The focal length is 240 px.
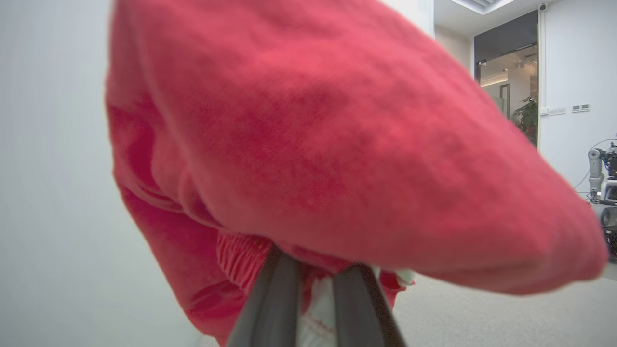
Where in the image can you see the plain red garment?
(337,145)

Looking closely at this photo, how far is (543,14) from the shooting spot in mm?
2881

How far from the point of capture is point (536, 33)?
299.3cm

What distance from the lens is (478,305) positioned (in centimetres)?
51.4

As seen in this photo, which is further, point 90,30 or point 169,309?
point 169,309

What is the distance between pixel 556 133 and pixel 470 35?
1999 mm

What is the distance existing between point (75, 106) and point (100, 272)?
480mm

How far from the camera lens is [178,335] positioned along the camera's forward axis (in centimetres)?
76.9

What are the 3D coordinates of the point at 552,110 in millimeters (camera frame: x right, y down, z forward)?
(3161, -806, 2899)

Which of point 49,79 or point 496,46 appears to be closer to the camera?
point 49,79

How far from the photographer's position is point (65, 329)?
0.638m

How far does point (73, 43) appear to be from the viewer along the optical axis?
60.9cm

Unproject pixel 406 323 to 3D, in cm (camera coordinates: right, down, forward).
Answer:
(19.6, 30.0, 46.2)

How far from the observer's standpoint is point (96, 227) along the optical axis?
26.08 inches

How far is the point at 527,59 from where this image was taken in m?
3.176

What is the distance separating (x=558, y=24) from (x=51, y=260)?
4901 millimetres

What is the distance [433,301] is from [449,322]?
0.069 m

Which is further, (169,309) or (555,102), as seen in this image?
(555,102)
